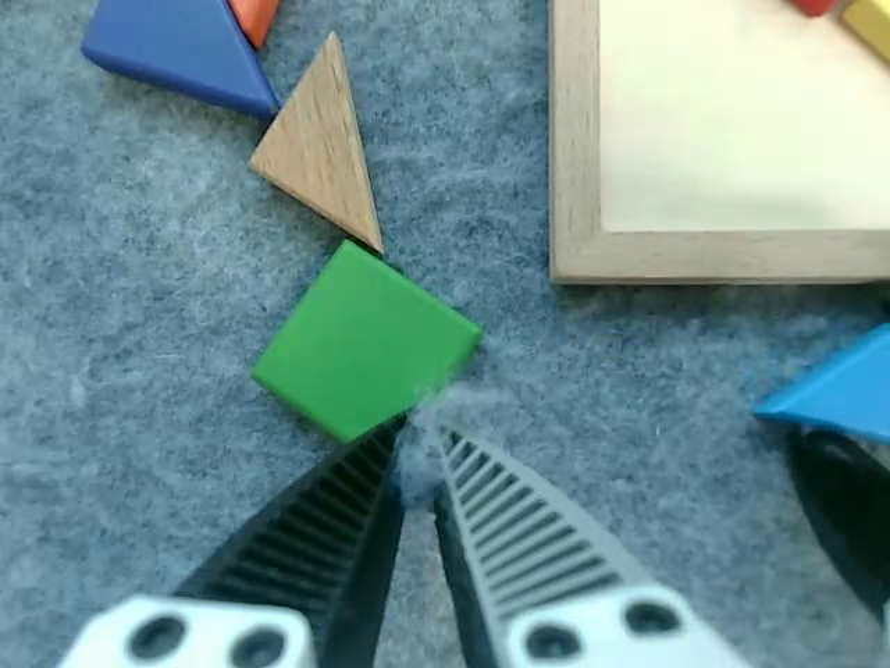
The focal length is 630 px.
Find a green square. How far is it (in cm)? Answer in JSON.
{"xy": [365, 341], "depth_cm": 12.9}
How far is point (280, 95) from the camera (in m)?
0.146
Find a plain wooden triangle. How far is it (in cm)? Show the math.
Pixel: (323, 146)
Edge pixels: (251, 164), (361, 141)
Size in the image = √((361 - 251)² + (164 - 141)²) = 112 px
True size ≈ 2.4 cm
Distance from the camera = focal length · true size / size in the image = 630 · 2.4 / 112 = 13.5 cm
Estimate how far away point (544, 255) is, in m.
0.138
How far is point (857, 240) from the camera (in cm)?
12.9
